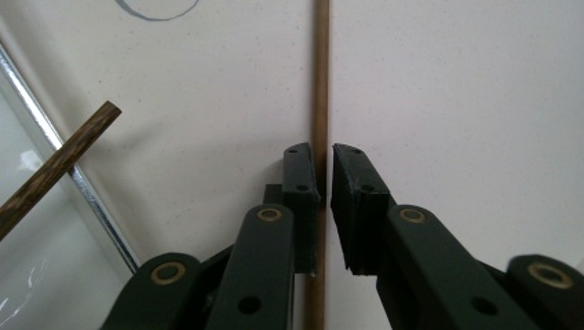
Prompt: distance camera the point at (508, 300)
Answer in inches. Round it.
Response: Roughly 2 inches from the viewpoint.

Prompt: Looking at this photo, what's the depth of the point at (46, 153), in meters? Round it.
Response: Roughly 0.08 meters from the viewpoint.

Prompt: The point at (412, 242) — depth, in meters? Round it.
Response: Estimated at 0.06 meters.

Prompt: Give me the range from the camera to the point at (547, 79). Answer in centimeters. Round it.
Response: That's 17 centimeters.

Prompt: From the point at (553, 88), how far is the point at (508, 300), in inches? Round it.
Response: Straight line: 7 inches.

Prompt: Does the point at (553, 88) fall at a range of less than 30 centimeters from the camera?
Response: Yes

